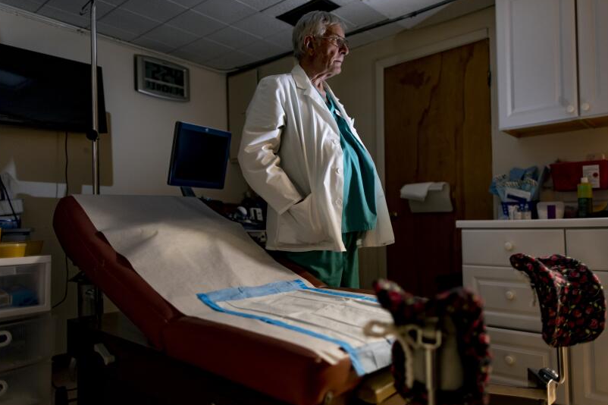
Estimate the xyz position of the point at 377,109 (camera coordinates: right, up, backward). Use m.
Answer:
(0.52, 0.66, -3.05)

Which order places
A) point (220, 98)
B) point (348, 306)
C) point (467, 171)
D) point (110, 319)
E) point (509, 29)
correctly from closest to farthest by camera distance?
point (348, 306)
point (110, 319)
point (509, 29)
point (467, 171)
point (220, 98)

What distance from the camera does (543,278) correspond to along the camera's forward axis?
0.95 m

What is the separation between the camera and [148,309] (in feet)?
3.52

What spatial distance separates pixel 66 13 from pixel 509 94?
8.63ft

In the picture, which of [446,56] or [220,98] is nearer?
[446,56]

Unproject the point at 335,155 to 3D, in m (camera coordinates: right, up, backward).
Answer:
(0.11, 0.16, -1.48)

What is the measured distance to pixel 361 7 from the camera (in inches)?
103

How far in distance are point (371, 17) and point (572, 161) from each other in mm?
1466

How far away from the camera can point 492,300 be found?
1917mm

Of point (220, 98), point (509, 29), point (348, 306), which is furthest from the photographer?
point (220, 98)

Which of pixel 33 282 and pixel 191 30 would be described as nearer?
pixel 33 282

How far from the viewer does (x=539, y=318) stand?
1778 millimetres

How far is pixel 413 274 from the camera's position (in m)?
2.83

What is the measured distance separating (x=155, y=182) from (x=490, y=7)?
2.54 metres

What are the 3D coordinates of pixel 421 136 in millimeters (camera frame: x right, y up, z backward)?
(776, 431, -2822)

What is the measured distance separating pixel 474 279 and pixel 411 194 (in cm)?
89

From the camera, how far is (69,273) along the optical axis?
8.84 ft

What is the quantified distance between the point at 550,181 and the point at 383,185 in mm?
1043

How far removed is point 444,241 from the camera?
268 centimetres

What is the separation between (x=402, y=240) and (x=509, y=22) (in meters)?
1.42

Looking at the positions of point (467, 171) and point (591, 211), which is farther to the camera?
point (467, 171)

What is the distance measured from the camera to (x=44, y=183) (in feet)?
8.79
